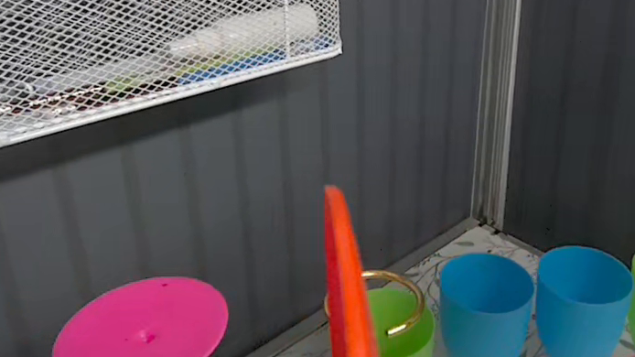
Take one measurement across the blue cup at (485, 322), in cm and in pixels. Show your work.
Physical size ≈ 7.7 cm
Edge pixels: (439, 322), (530, 322)
Size in the image = 530 - 439 = 91 px
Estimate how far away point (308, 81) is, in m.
0.682
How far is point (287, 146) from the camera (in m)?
0.688
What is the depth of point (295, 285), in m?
0.760
